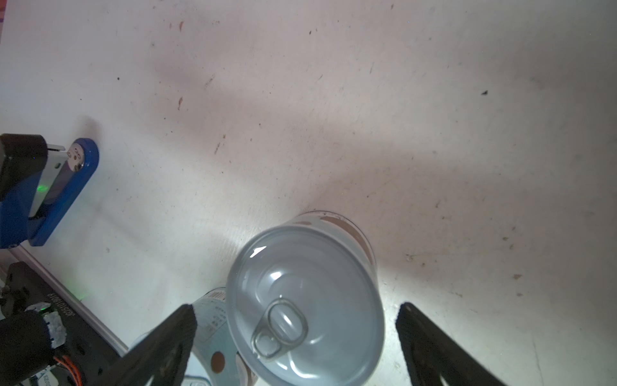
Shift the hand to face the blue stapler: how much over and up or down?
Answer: 24.3 centimeters left and 0.6 centimeters up
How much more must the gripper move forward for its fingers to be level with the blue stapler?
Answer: 13.8 centimeters
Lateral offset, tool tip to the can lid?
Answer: 0.6 centimeters right
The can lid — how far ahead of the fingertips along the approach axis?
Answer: 0.6 centimeters
